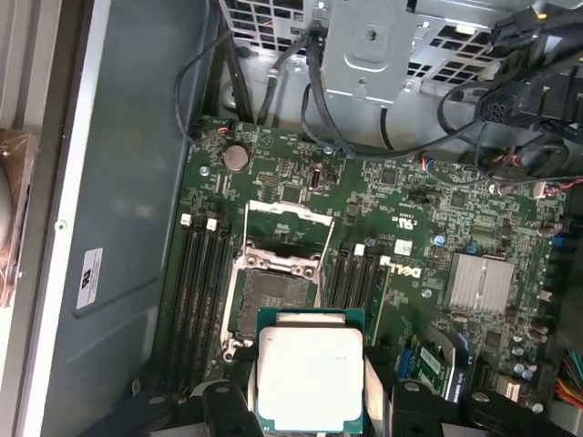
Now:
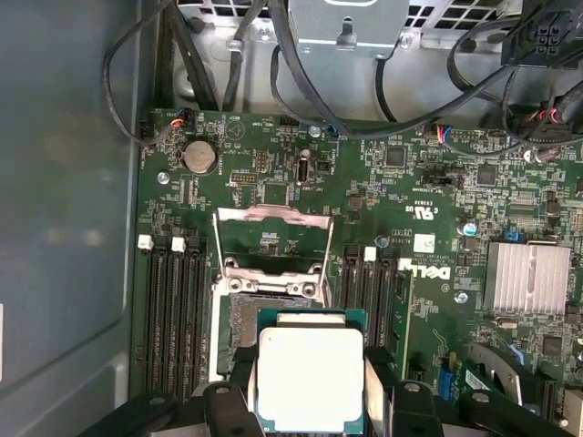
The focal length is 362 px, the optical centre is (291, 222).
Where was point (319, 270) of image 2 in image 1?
[318, 258]
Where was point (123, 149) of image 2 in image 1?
[177, 145]
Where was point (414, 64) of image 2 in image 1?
[413, 104]
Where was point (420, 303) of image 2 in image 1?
[394, 294]
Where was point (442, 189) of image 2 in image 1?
[422, 207]
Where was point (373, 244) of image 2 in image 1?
[363, 242]
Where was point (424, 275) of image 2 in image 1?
[399, 272]
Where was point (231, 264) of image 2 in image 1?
[250, 245]
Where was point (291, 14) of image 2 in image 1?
[323, 71]
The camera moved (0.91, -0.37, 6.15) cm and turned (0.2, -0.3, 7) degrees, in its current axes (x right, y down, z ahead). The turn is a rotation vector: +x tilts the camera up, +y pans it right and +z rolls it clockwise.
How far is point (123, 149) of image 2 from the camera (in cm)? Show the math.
Match in image 1: (177, 145)
Lens distortion: small
With the camera's turn undone = (177, 145) rotated by (-0.2, 0.3, -7) degrees = (171, 161)
Parallax in x = 171 − 123 = 48 px
Pixels from centre = 171 − 291 = -120 px
Depth = (focal length × move right − pixels from centre × move ahead) ÷ parallax = (362 × 0.91 − (-120) × 6.15) ÷ 48 = (329.42 − (-738)) ÷ 48 = 1067.42 ÷ 48 = 22.2 cm
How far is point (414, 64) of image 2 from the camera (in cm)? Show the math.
Match in image 1: (413, 104)
Lens distortion: small
With the camera's turn undone = (413, 104) rotated by (-0.2, 0.3, -7) degrees = (400, 91)
Parallax in y = 91 − 64 = 27 px
Pixels from centre = 91 − 222 = -131 px
Depth = (focal length × move down − pixels from centre × move ahead) ÷ parallax = (362 × (-0.37) − (-131) × 6.15) ÷ 27 = (-133.94 − (-805.65)) ÷ 27 = 671.71 ÷ 27 = 24.9 cm
